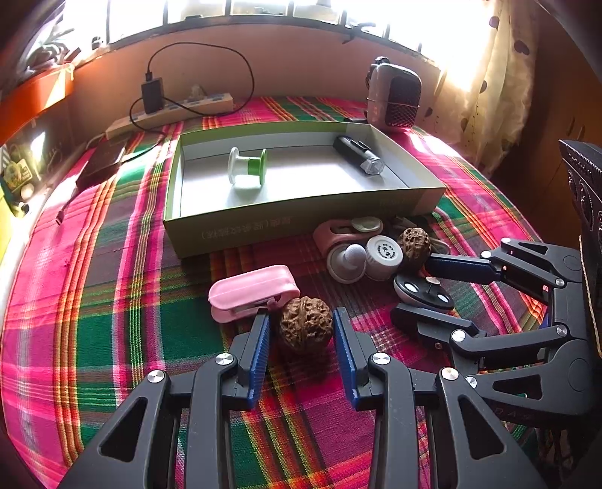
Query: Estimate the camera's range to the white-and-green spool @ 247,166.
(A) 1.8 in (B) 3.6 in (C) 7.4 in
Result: (C) 7.4 in
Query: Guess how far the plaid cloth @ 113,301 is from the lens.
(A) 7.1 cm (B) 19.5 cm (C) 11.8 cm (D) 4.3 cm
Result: (C) 11.8 cm
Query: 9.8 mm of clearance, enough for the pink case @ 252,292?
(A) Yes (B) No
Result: (B) No
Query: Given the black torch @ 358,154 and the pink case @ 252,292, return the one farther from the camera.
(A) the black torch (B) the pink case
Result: (A) the black torch
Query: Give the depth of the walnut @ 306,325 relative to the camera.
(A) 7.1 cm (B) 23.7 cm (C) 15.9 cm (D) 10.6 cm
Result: (D) 10.6 cm
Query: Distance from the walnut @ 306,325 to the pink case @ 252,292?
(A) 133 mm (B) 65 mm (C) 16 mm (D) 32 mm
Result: (D) 32 mm
